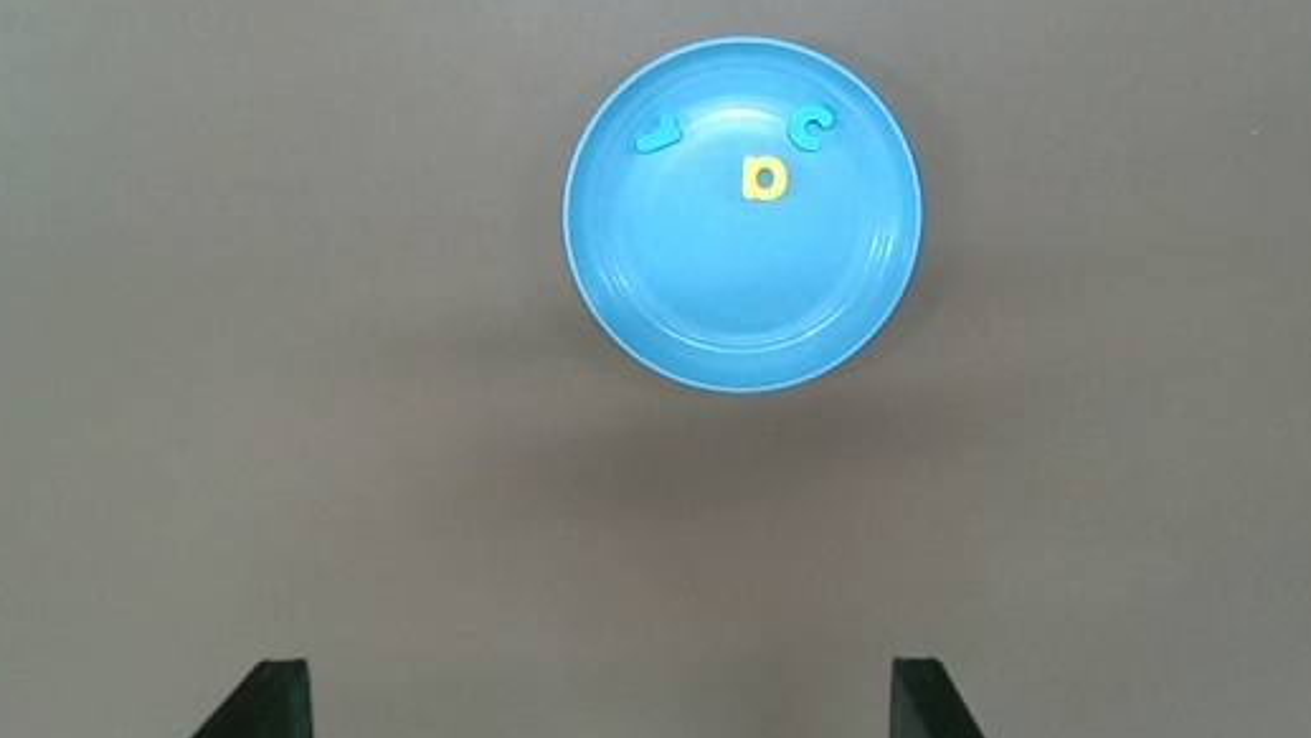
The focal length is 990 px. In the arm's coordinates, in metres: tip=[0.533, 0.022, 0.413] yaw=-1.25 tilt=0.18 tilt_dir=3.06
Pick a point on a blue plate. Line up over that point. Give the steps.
Blue plate: at (741, 196)
Spot straight below the gripper: (699, 232)
Error right in the image ≈ 0.024 m
Error up in the image ≈ 0.021 m
Image right, in the arm's axes = (cos(yaw), sin(yaw)) = (cos(-1.25), sin(-1.25)) = (0.315, -0.949)
Image up, in the arm's axes = (-sin(yaw), cos(yaw)) = (0.949, 0.315)
Move = error right * image right + error up * image up = 0.024 * (0.315, -0.949) + 0.021 * (0.949, 0.315) = (0.027, -0.016) m
Goal = tip + move = (0.533, 0.022) + (0.027, -0.016) = (0.560, 0.006) m
Distance to move = sqrt(0.027^2 + (-0.016)^2) = 0.031 m
Lined up before the move (within 0.02 m)? 0.031 >= 0.02, so no
